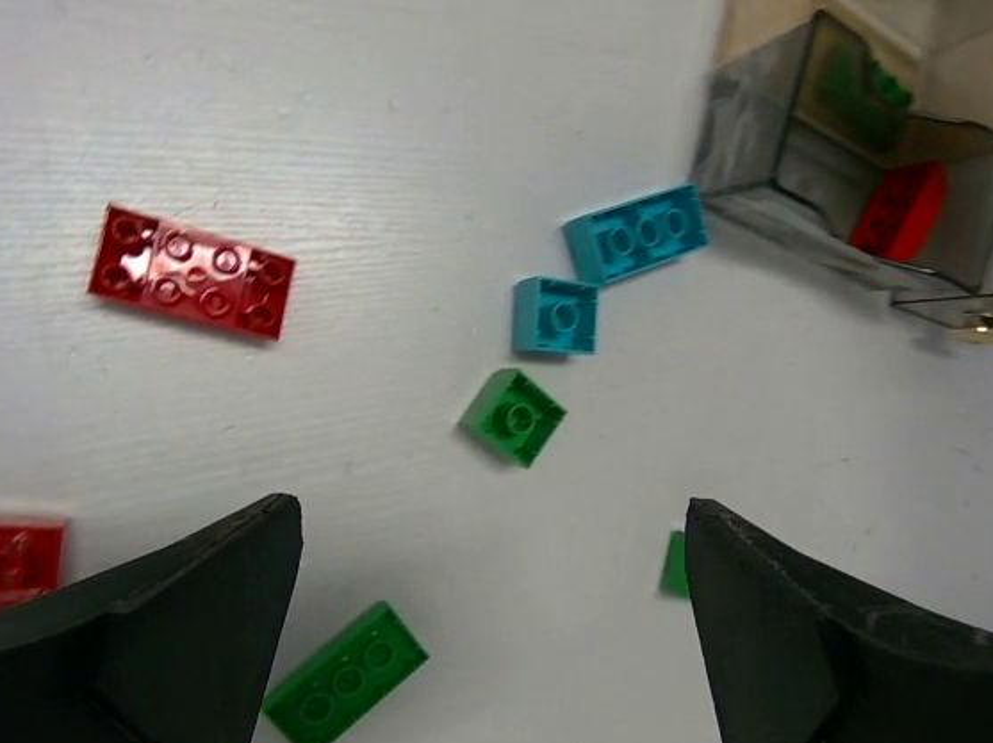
* **est. length of the longer green brick at (348, 677) (cm):** 6.3
* **the long red brick at (191, 271) grip opening (cm):** 3.3
* **the longer green brick at (348, 677) width estimate (cm):** 3.4
* **the longer green brick at (348, 677) ↔ the long red brick at (191, 271) distance (cm):** 17.1
* **the long red brick at (191, 271) vs the small green brick at (512, 416) closest:** long red brick
* **the longer green brick at (348, 677) distance to camera (cm):** 29.1
